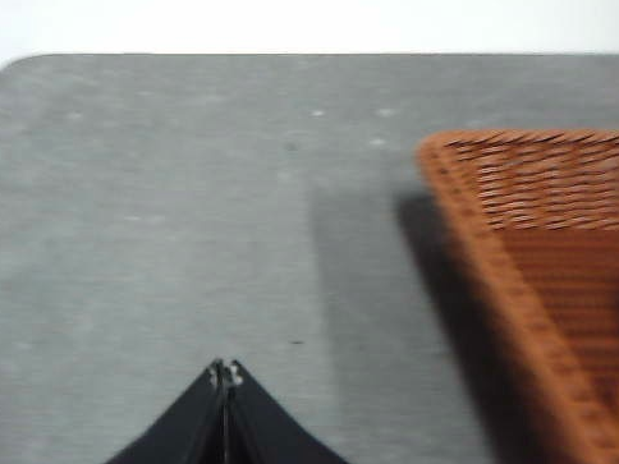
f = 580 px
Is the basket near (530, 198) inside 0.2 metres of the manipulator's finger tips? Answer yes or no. no
